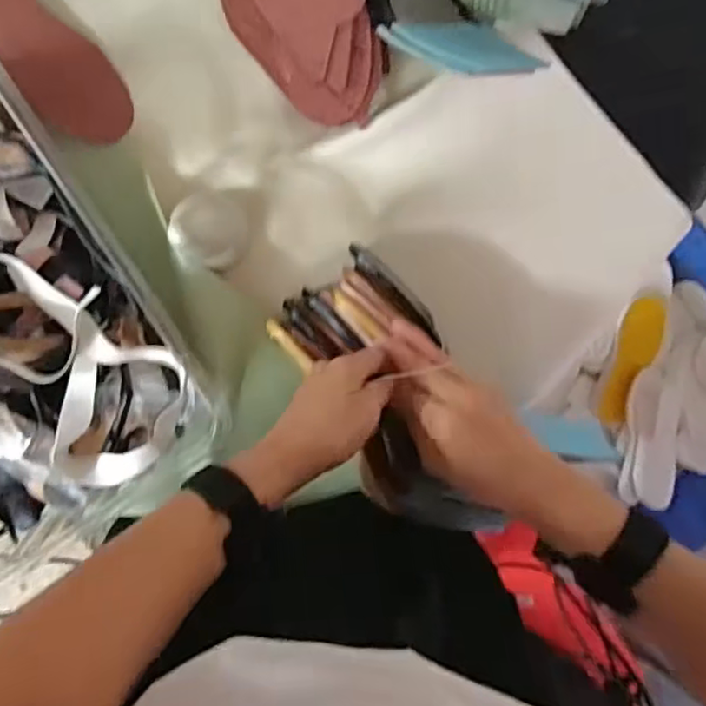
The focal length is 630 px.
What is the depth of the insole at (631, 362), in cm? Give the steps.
Edges: (656, 294), (607, 428)
Real size ≈ 25.6 cm
Size in the image = sqrt((656 - 607)^2 + (428 - 294)^2) = 143 px
Depth = focal length * real size / size in the image = 630 * 25.6 / 143 = 112.8 cm
